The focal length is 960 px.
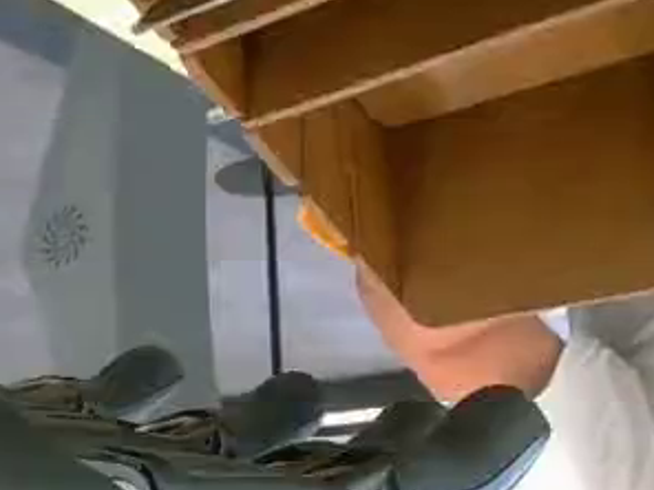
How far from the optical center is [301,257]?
3.17 metres

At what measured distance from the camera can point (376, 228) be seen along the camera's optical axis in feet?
0.89

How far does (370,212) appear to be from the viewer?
271 millimetres

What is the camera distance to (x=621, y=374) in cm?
73.7

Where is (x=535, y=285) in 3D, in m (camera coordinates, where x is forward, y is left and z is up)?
(0.252, -0.053, -0.010)

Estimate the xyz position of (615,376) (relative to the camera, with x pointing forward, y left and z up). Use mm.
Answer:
(730, -211, -96)

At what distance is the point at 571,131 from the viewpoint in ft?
0.85

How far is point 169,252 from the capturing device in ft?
4.46

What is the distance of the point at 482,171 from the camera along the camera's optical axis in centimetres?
27.0

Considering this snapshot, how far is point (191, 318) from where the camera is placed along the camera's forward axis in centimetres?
137.2

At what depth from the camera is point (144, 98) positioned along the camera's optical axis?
1371 millimetres
